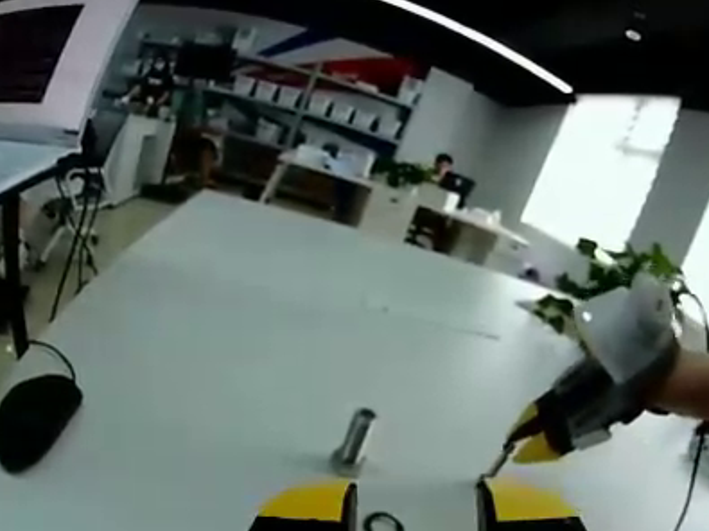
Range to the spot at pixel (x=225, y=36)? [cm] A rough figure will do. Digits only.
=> 485
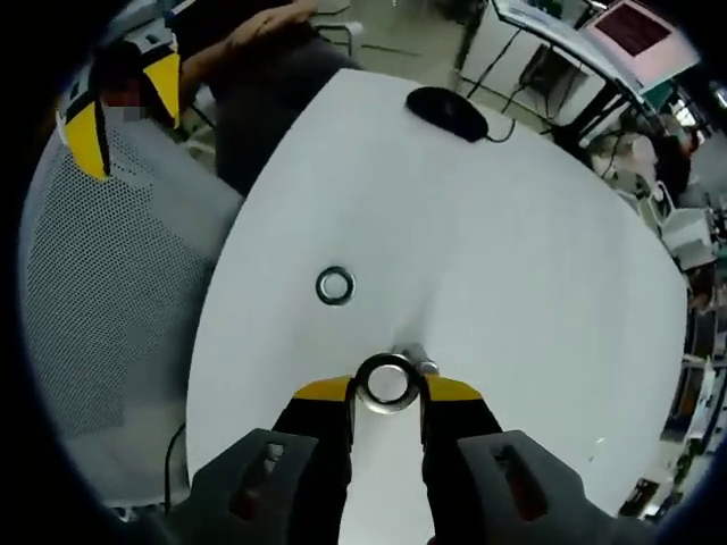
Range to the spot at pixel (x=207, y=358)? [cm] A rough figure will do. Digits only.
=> 19
